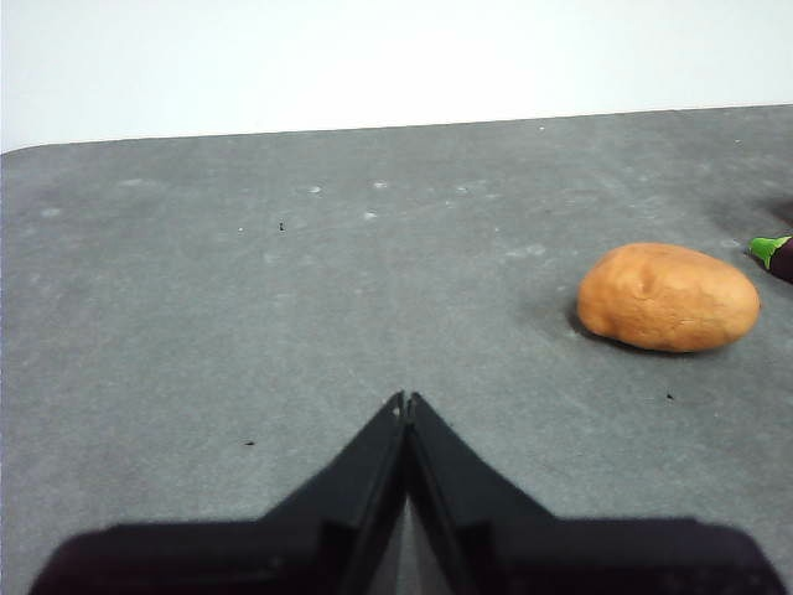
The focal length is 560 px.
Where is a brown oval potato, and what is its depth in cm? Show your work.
Position in the image: (651, 296)
Edge pixels: (663, 350), (675, 246)
Span in pixels = √((675 − 663)² + (350 − 246)²) = 105 px
Actual span ≈ 6.0 cm
Distance from the camera = focal length × actual span / span in pixels = 560 × 6.0 / 105 = 32.0 cm
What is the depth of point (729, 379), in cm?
31.2
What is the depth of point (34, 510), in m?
0.247
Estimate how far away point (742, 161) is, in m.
0.590
